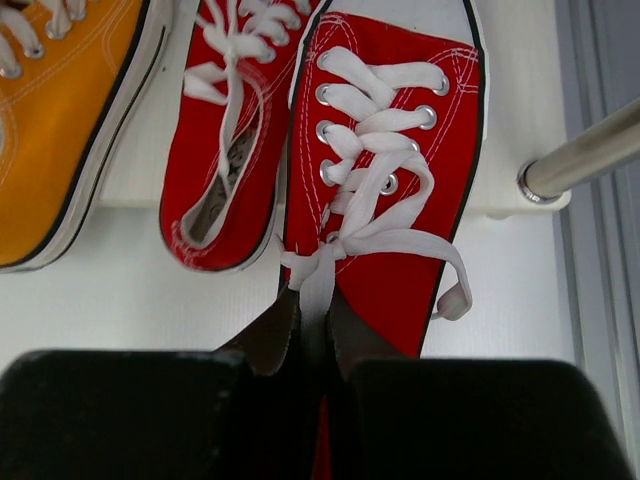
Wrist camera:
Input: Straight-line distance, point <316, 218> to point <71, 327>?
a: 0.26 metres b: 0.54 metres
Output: a
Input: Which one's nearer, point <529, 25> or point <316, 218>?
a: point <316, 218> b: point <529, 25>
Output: a
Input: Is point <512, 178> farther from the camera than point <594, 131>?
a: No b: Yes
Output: b
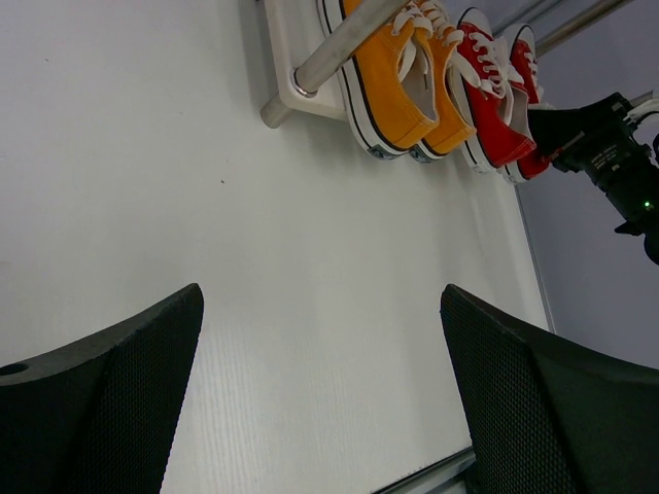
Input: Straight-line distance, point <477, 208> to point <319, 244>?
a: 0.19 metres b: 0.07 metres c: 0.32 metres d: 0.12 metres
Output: c
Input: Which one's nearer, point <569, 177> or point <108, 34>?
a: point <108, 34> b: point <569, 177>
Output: a
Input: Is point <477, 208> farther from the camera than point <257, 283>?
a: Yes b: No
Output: a
